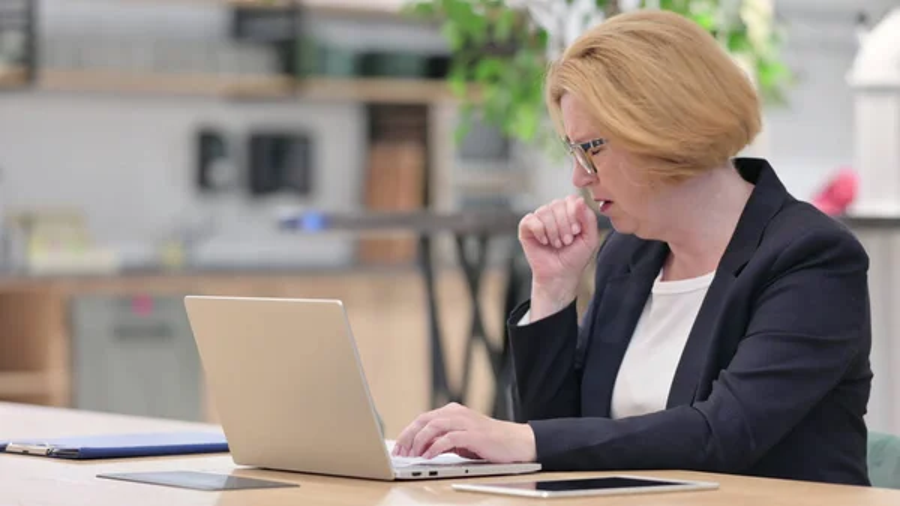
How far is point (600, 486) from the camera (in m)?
3.32
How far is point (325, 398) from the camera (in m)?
3.49
